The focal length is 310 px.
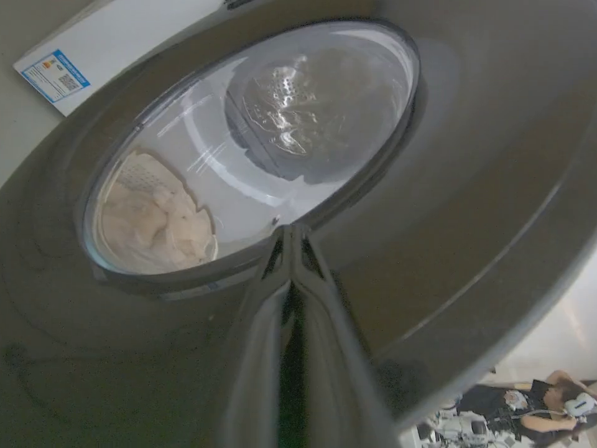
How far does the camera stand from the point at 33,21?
21.60 inches

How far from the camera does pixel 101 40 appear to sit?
47.1 centimetres

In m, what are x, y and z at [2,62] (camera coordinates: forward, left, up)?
(0.498, 0.521, 0.284)

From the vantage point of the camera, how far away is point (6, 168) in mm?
495

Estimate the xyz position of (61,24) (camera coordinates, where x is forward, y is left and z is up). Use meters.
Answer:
(0.595, 0.493, 0.415)

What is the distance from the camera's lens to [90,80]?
52.3 cm

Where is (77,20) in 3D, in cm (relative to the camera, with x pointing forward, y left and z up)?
(47.3, 36.4, 33.5)

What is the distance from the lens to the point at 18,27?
52.3cm

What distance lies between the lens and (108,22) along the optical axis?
449 mm

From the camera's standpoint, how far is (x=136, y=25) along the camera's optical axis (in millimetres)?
443

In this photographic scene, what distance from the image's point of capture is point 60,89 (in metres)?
0.543

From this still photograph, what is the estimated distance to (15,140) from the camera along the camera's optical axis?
51.1 cm
